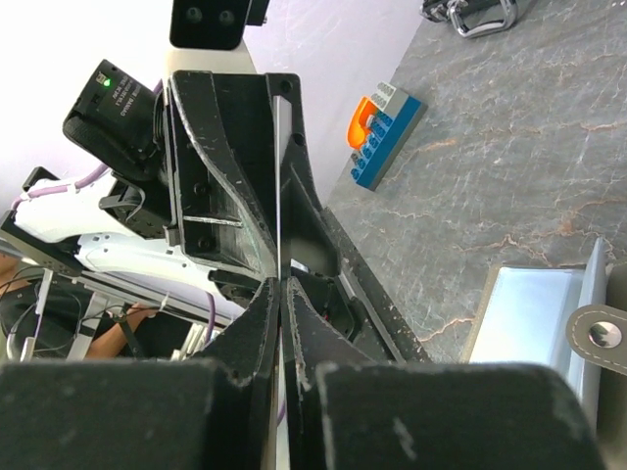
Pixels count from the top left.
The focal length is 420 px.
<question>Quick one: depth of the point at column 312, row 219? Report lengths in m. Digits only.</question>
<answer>0.199</answer>
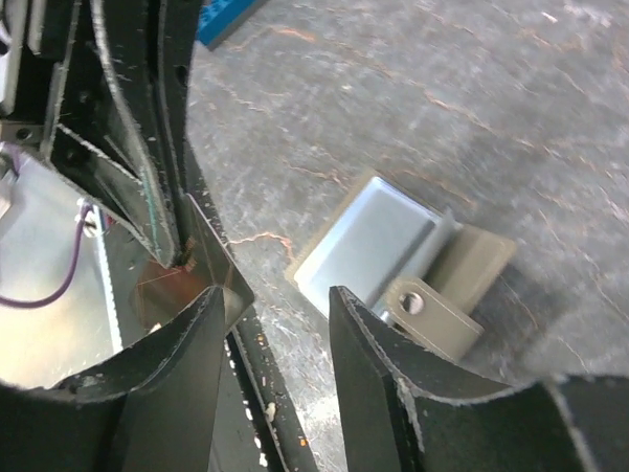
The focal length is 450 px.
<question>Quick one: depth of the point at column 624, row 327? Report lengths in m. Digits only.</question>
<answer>0.228</answer>
